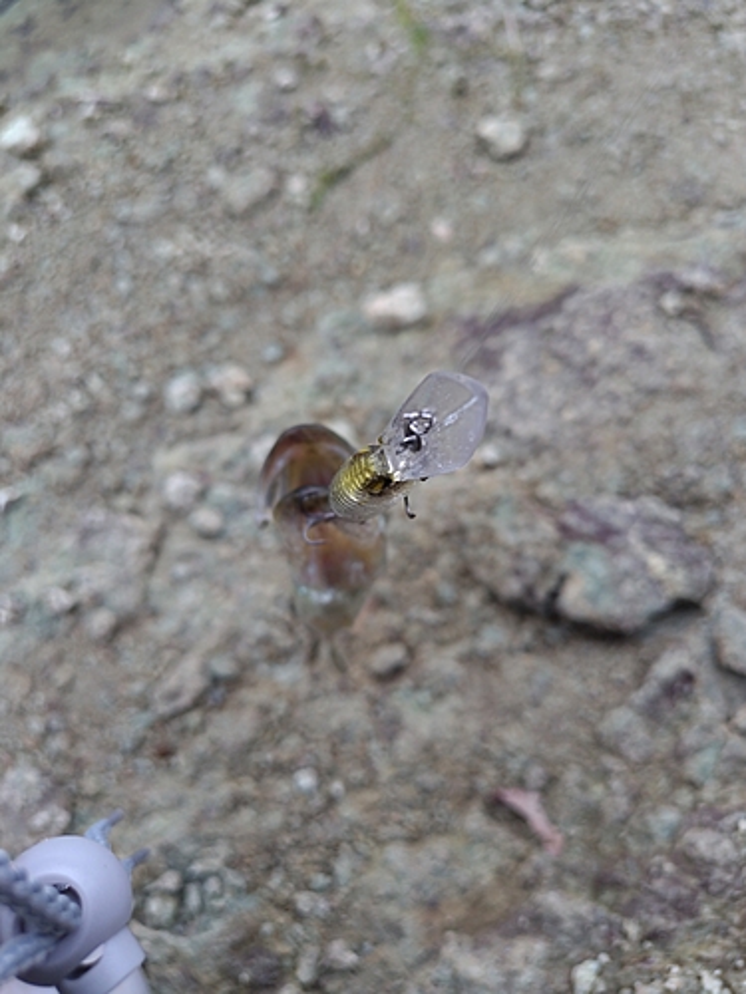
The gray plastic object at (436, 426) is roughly 1.1 centimeters across.
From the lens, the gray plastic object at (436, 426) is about 19.4 centimeters away.
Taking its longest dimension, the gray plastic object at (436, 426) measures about 1.6 centimeters.
